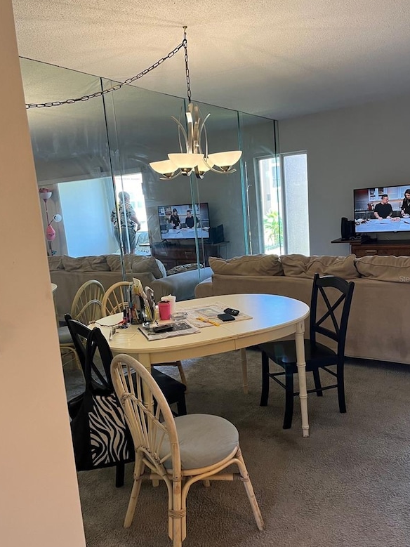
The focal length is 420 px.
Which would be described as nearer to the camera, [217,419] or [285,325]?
[217,419]

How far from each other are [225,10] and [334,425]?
2561 mm

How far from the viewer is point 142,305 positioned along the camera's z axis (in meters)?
2.39

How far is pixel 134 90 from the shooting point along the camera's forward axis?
4.14 m

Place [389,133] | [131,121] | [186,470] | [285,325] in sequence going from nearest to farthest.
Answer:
[186,470], [285,325], [131,121], [389,133]

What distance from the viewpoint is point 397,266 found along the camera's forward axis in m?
3.01

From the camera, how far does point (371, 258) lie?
3169 millimetres

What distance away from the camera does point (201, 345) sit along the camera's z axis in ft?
6.56

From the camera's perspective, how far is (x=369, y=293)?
3104 millimetres

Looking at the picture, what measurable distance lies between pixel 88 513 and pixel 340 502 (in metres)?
1.12

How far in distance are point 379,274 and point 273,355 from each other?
1.15m

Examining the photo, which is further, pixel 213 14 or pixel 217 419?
pixel 213 14

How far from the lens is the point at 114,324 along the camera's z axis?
243 centimetres

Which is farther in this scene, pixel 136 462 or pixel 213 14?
pixel 213 14

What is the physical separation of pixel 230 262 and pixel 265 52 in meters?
1.71

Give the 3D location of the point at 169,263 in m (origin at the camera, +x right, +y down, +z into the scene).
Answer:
(-0.41, -0.11, 4.89)

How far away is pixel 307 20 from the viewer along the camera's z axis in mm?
2825

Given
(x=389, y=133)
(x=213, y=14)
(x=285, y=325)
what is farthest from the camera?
(x=389, y=133)

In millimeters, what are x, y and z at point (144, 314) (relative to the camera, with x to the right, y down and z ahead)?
(-341, 233, 2390)

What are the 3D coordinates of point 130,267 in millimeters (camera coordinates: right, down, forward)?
(-729, -61, 4197)

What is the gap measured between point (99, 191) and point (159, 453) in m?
2.87

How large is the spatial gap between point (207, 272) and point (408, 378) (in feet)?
9.46

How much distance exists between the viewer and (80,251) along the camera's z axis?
12.9ft
